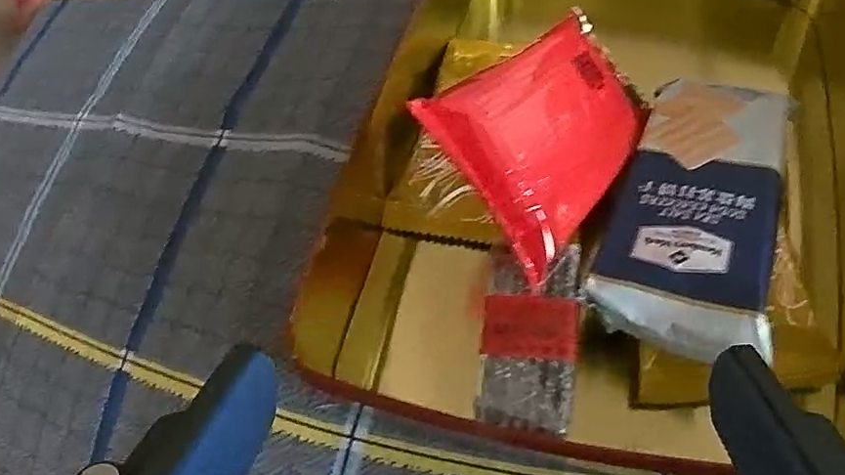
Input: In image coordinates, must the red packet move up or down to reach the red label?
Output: down
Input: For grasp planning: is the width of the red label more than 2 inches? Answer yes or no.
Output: No.
